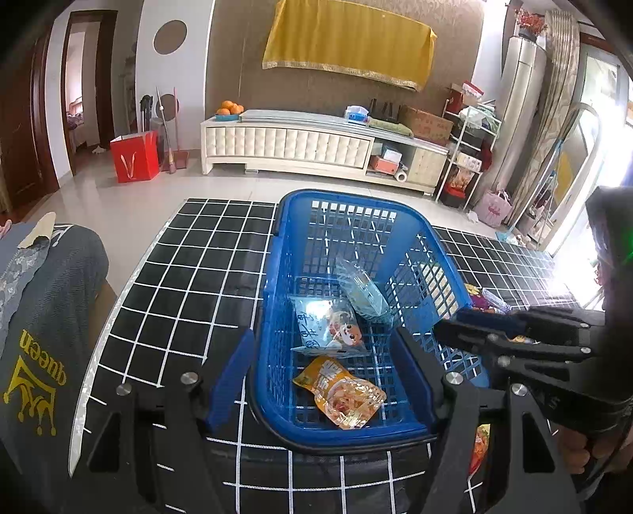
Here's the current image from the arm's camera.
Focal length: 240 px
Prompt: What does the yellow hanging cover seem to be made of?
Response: Shiny fabric.

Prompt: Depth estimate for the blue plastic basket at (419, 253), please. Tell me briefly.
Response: The z-distance from the camera to the blue plastic basket at (419, 253) is 0.28 m.

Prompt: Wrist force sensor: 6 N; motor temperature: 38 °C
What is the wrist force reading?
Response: The wrist force sensor reads 6 N.

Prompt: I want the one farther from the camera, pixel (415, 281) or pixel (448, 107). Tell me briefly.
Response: Of pixel (415, 281) and pixel (448, 107), the one with the larger depth is pixel (448, 107).

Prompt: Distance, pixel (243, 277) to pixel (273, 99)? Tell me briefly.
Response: The straight-line distance between pixel (243, 277) and pixel (273, 99) is 1.70 m.

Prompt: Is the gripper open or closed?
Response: The gripper is open.

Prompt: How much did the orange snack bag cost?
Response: I can't tell its price from the photo.

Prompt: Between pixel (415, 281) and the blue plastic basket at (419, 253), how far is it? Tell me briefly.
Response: The estimated distance from pixel (415, 281) to the blue plastic basket at (419, 253) is 0.03 m.

